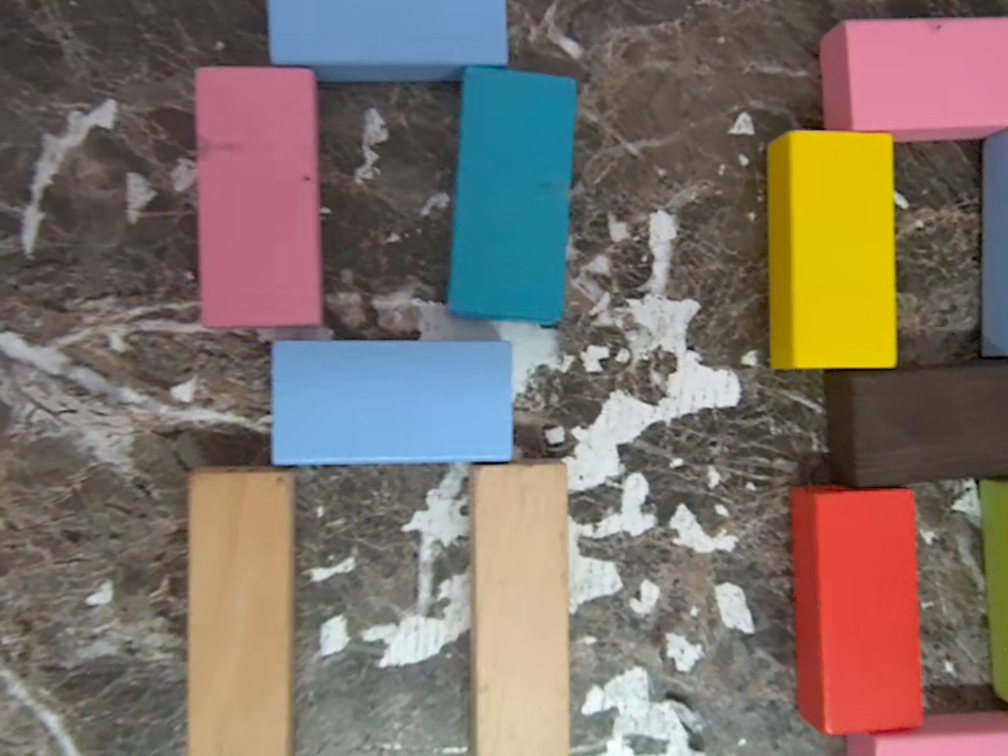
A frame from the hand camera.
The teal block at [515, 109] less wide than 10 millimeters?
no

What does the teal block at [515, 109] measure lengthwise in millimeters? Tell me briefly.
Around 60 millimeters, longest side.

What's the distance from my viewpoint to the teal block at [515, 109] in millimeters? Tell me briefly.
Approximately 228 millimeters.

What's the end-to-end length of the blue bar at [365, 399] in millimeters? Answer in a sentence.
It's about 60 millimeters long.

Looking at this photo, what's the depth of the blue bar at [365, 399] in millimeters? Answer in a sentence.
I'd say 221 millimeters.

